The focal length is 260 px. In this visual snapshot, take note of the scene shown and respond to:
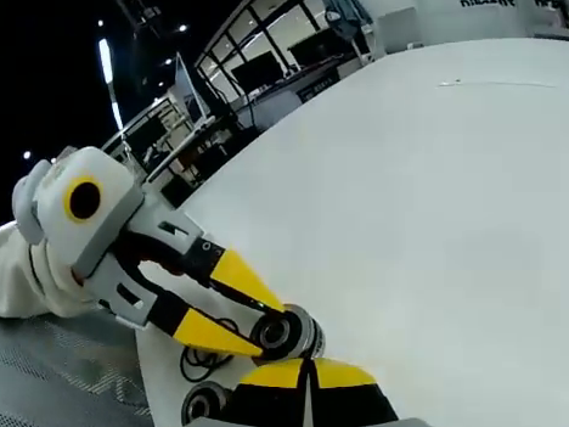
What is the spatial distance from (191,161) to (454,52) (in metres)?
3.328

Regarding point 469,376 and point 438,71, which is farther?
point 438,71

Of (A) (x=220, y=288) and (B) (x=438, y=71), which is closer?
(A) (x=220, y=288)

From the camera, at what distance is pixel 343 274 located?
16.5cm

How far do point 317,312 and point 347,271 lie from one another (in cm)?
3.3

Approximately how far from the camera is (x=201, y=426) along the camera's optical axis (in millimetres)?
50

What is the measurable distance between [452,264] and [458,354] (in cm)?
5.4

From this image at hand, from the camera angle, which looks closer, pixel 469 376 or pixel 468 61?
pixel 469 376

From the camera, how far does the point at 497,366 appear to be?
6.6 cm

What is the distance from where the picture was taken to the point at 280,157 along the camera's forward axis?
17.13 inches

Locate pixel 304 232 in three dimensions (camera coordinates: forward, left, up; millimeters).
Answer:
(227, -18, -17)

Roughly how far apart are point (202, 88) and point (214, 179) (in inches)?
12.89

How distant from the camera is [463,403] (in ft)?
0.212

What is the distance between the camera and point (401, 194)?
0.193 m

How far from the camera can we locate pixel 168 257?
162 millimetres

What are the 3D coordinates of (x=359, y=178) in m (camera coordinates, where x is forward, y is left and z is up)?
(0.248, -0.074, 0.036)

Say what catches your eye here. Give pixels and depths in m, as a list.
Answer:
- wheel (285, 333): 0.127 m

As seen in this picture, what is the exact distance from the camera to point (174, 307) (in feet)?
0.431
